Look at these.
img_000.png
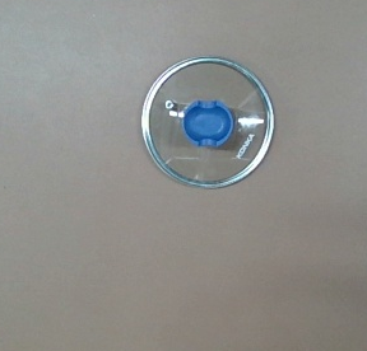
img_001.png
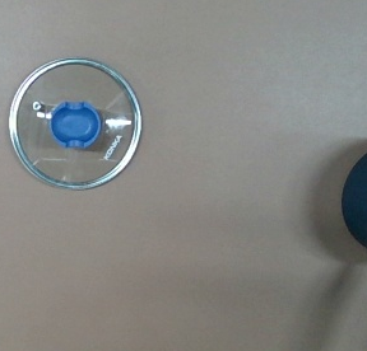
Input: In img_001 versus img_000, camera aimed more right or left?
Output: right
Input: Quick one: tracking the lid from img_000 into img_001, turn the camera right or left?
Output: left
